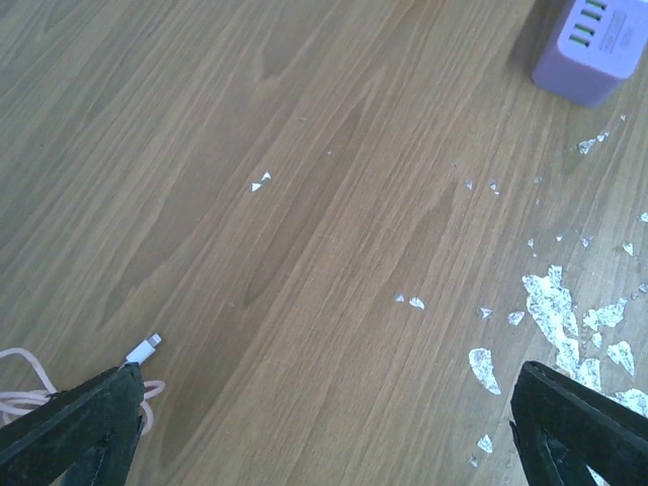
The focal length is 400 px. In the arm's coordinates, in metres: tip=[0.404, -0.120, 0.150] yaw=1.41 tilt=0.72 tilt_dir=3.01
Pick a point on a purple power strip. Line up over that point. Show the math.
Purple power strip: pixel (599, 35)
Spot straight below the gripper: (333, 372)
Gap right in the picture ≈ 0.170 m
Gap up in the picture ≈ 0.198 m
Picture right, in the arm's axes = (cos(yaw), sin(yaw)) = (cos(1.41), sin(1.41)) = (0.160, 0.987)
Picture up, in the arm's axes = (-sin(yaw), cos(yaw)) = (-0.987, 0.160)
Move = gap right · picture right + gap up · picture up = 0.170 · (0.160, 0.987) + 0.198 · (-0.987, 0.160) = (-0.168, 0.199) m
Target = tip + move = (0.404, -0.120) + (-0.168, 0.199) = (0.236, 0.079) m
Distance to move = √((-0.168)² + 0.199²) = 0.260 m
Lined up before moving (within 0.02 m)? 0.260 ≥ 0.02, so no
